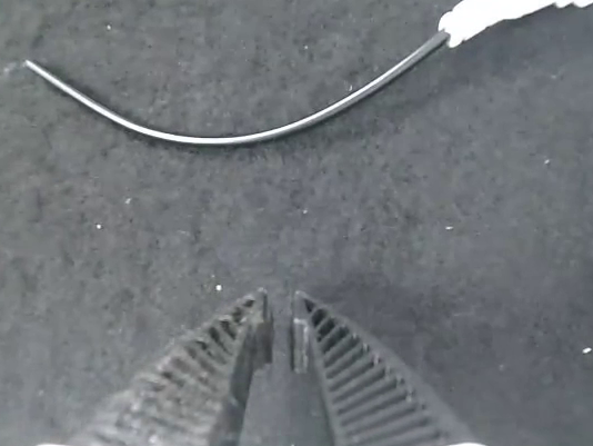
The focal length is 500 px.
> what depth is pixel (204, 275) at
Its depth is about 13.9 cm.
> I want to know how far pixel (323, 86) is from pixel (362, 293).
I'd say 5.8 cm.
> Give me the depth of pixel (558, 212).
Approximately 13.1 cm.
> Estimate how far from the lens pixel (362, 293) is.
I'd say 13.4 cm.
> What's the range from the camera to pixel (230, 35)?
Close to 14.5 cm.
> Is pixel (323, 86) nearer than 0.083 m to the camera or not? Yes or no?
no
